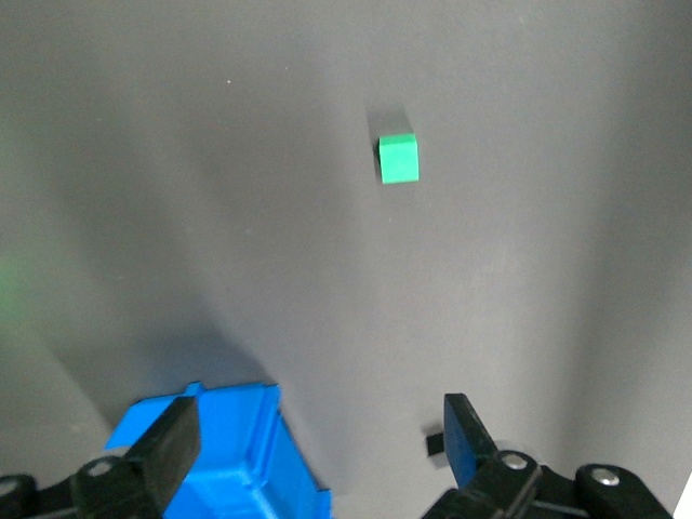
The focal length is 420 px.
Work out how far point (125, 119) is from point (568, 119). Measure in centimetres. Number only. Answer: 43.2
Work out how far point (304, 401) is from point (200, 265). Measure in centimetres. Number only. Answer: 26.2
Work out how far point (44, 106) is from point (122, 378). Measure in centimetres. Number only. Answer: 39.6
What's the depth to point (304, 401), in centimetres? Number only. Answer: 62.7
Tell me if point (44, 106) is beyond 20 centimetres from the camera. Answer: yep
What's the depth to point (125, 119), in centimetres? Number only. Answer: 42.0
